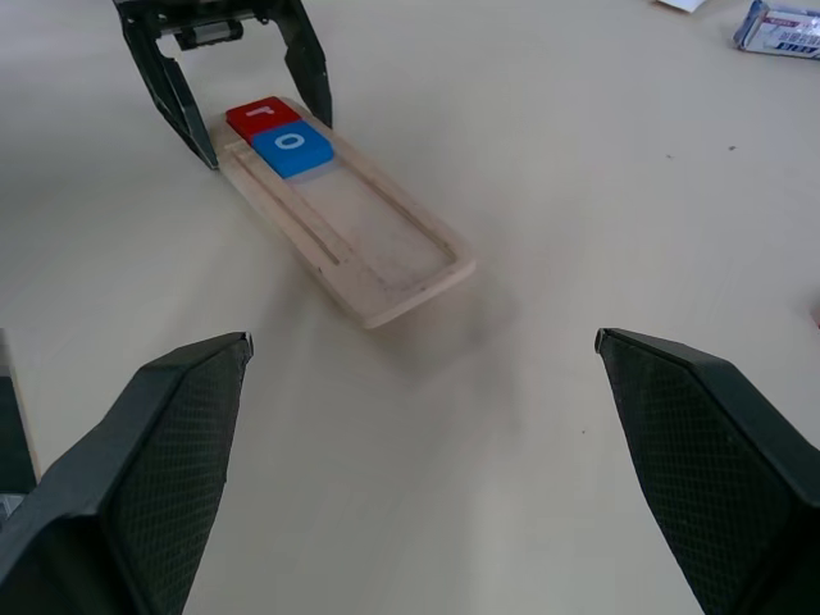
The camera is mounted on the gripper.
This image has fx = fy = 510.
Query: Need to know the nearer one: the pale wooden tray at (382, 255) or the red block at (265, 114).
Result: pale wooden tray
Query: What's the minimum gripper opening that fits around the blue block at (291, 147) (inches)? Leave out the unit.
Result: 1.3
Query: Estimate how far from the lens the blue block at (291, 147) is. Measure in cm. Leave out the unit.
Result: 26.4
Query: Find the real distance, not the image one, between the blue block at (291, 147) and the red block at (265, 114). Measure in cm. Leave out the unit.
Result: 3.7
